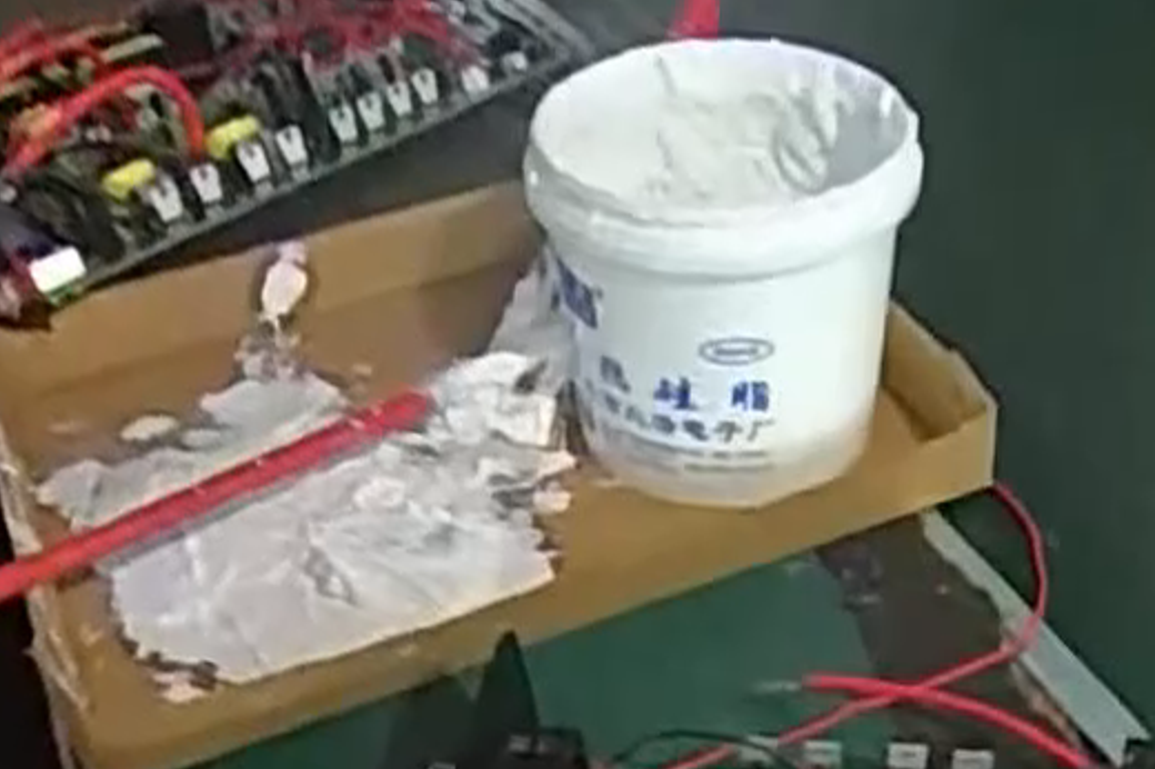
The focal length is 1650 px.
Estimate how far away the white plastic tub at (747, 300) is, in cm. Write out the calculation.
Edge pixels: (723, 37), (723, 507)
Physical size: about 16.2 cm
Apparent size = 507 - 37 = 470 px
Distance from the camera = focal length * physical size / apparent size = 1650 * 16.2 / 470 = 56.9 cm
